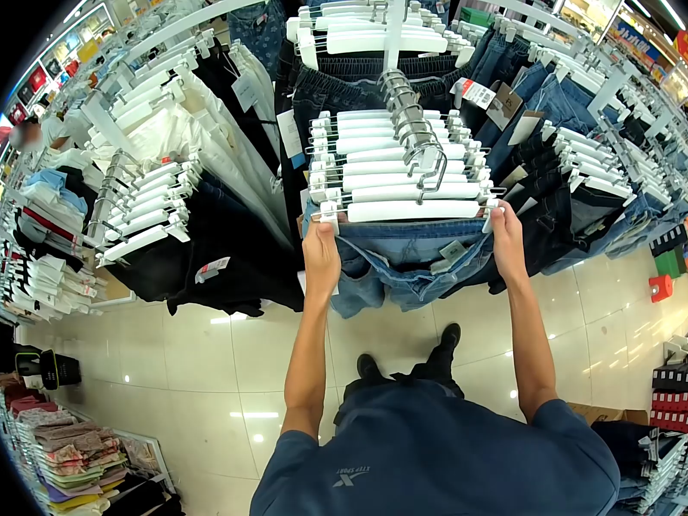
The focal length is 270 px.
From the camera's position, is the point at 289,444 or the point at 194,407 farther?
the point at 194,407

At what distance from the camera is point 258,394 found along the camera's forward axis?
136.3cm

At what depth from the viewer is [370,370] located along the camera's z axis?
1309 millimetres

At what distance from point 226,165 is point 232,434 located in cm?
156.3

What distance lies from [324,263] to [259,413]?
4.607ft

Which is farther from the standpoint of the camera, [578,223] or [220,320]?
[220,320]

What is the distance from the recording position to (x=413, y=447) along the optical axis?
240 millimetres

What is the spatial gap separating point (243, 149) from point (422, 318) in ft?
4.135

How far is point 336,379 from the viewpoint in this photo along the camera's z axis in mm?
1370

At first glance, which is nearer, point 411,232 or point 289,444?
point 289,444

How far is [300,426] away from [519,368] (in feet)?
1.238

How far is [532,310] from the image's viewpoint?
0.331m

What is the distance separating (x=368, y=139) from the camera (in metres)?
0.422

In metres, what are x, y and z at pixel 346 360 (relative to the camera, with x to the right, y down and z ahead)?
(0.004, 0.575, 1.408)

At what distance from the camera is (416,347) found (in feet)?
4.575

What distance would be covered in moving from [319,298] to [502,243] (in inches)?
11.44

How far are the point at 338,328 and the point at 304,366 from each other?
115.2 cm

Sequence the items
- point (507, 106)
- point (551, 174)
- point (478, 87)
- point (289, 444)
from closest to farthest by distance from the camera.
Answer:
point (289, 444) < point (478, 87) < point (551, 174) < point (507, 106)

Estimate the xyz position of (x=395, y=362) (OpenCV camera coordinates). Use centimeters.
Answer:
(27.6, 57.3, 135.6)

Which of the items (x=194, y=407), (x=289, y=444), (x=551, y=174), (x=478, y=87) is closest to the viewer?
(x=289, y=444)

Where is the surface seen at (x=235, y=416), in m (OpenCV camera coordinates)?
(-0.694, 0.935, 1.299)

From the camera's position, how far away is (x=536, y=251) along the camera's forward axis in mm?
703

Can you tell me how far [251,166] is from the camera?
72.5 centimetres
